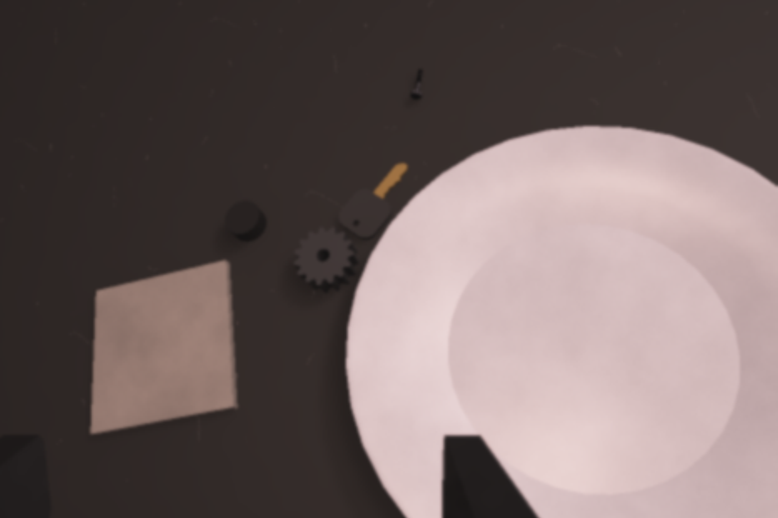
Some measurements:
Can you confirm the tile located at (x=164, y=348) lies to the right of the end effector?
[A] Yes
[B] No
B
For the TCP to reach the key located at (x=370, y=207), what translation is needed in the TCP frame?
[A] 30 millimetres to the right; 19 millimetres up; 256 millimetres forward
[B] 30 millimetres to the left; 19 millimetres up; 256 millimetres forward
A
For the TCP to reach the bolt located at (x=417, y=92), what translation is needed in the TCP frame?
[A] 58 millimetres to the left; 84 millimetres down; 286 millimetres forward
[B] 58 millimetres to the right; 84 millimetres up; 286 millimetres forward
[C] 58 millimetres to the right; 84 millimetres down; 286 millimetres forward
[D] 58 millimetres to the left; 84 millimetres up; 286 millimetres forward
B
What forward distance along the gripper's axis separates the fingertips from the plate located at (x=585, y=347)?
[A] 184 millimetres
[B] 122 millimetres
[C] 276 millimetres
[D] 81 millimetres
A
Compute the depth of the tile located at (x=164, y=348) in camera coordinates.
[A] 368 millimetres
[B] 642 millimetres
A
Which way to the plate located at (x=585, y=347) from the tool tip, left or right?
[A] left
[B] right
B
